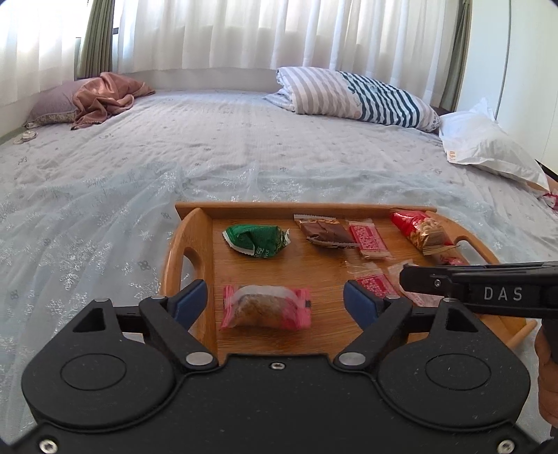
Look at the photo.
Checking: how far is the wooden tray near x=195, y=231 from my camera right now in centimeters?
About 23.6 centimeters
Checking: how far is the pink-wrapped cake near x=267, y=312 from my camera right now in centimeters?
About 17.2 centimeters
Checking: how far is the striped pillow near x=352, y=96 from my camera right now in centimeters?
About 102.2 centimeters
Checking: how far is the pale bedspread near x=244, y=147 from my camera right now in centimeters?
About 51.8 centimeters
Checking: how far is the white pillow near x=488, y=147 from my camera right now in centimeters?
About 70.3 centimeters
